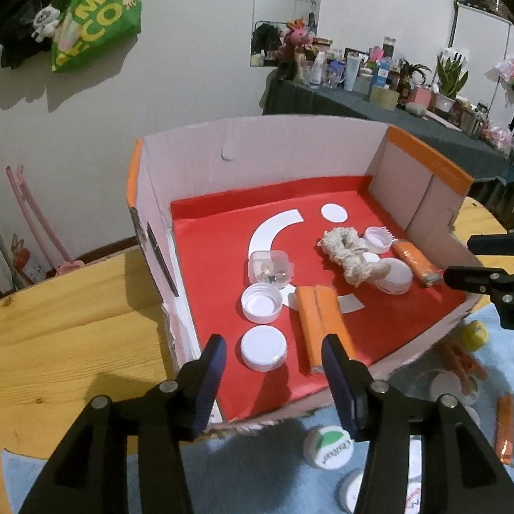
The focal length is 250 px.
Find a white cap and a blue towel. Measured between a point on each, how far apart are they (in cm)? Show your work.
White cap: at (263, 345), depth ~ 16.1 cm
Blue towel: at (240, 477), depth ~ 12.0 cm
Offset in the image plane ~ 8.6 cm
Depth offset = 16.1 - 12.0 = 4.1 cm
Total distance = sqrt(offset in the image plane**2 + depth offset**2) = sqrt(8.6**2 + 4.1**2) = 9.5 cm
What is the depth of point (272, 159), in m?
0.23
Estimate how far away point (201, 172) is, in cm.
21.1
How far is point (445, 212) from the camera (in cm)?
21.2
